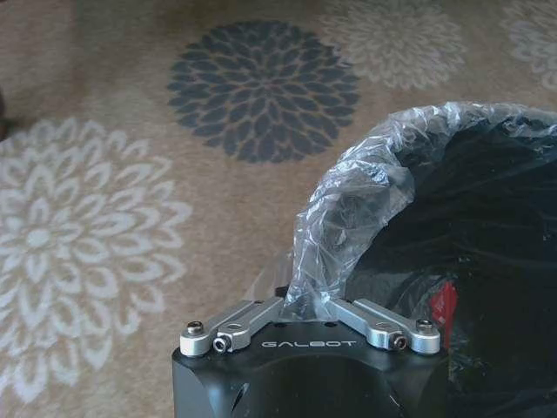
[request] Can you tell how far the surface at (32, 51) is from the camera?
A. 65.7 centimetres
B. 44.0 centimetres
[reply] A.
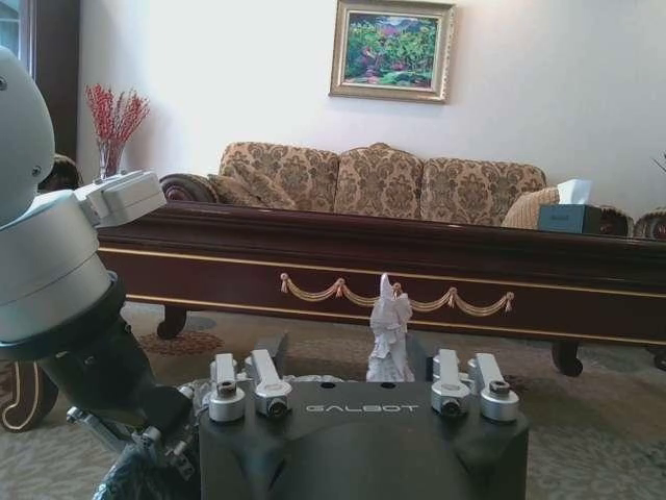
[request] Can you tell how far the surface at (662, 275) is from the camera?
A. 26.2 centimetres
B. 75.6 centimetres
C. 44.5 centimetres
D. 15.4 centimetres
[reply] B.
